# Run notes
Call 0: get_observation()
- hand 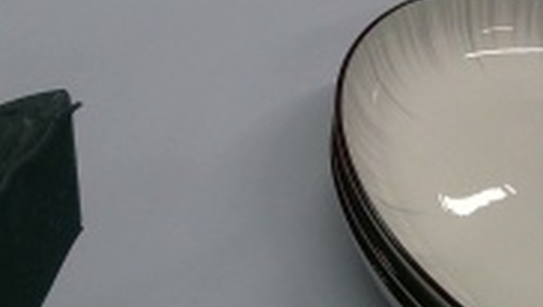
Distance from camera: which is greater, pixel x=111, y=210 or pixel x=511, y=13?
pixel x=511, y=13
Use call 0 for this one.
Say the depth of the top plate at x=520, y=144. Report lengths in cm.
25.1 cm
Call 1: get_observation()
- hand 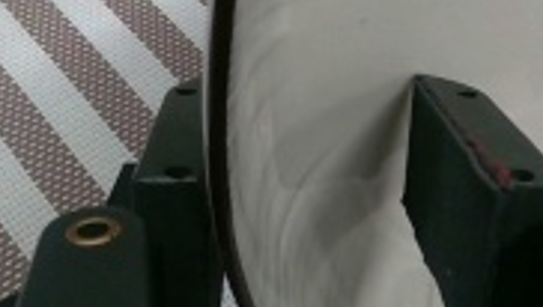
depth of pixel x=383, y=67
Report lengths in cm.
9.3 cm
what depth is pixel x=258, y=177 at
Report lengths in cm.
8.5 cm
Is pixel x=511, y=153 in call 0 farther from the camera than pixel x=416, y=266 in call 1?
yes
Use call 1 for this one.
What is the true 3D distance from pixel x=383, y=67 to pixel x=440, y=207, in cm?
2.1 cm
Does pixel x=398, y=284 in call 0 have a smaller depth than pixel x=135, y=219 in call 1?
no
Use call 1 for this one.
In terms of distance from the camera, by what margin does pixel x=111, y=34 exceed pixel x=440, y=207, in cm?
9.1 cm
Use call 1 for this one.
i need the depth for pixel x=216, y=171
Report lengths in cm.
7.5 cm
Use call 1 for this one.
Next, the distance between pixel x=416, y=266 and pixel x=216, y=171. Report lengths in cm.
5.3 cm
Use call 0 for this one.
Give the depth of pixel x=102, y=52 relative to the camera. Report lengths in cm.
28.8 cm
